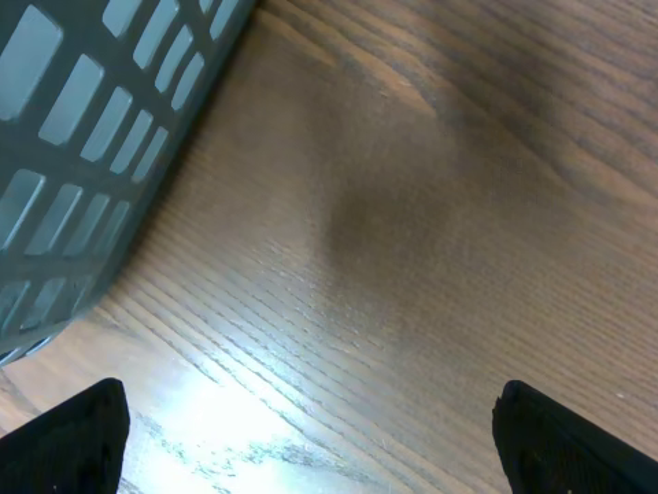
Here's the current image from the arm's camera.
Of the basket wall near (18, 153) and the spot at (544, 176), the one nearer the lens is the basket wall near (18, 153).
The camera's distance to the spot at (332, 380) comes out to 9.2 in.
In camera coordinates, the spot at (629, 196) has a depth of 9.3 in.
The spot at (392, 362) has a depth from the camera of 9.1 in.
The camera is separated from the spot at (629, 37) by 9.5 in.
The estimated depth of the spot at (254, 55) from the camera is 9.7 in.
The spot at (321, 269) lies at a distance from the basket wall near (18, 153) of about 6.0 in.
